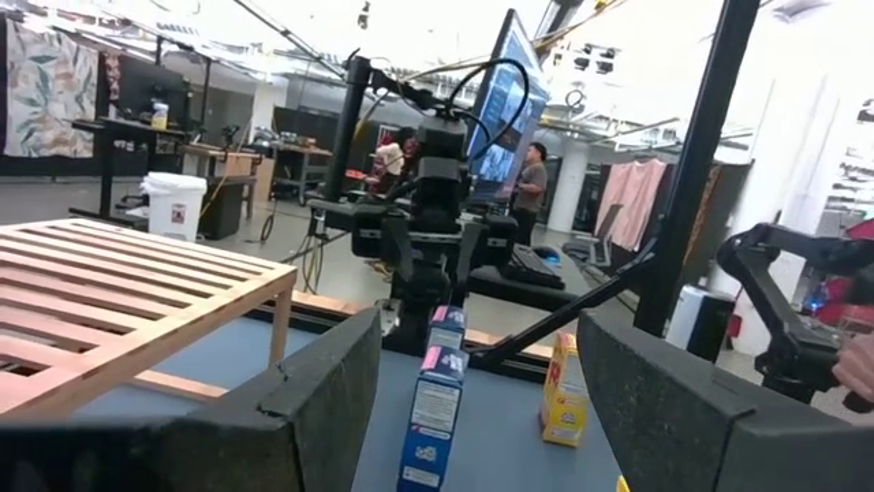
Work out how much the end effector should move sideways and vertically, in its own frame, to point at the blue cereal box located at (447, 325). left by 0.4 centimeters / down by 21.3 centimeters
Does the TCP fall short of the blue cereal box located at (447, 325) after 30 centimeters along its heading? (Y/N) Y
